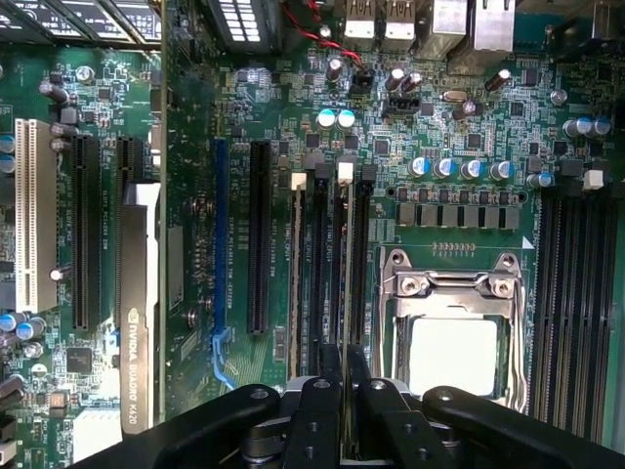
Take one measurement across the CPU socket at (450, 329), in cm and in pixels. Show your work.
Real size ≈ 6.7 cm
Edge pixels: (393, 328), (524, 332)
Size in the image = √((524 − 393)² + (332 − 328)²) = 131 px
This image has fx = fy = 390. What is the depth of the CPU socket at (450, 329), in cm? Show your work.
Depth = focal length × real size ÷ size in the image = 390 × 6.7 ÷ 131 = 19.9 cm
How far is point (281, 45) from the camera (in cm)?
17.7
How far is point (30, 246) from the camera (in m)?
0.167
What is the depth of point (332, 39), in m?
0.178
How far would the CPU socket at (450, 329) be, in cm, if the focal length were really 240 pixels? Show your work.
Depth = focal length × real size ÷ size in the image = 240 × 6.7 ÷ 131 = 12.3 cm
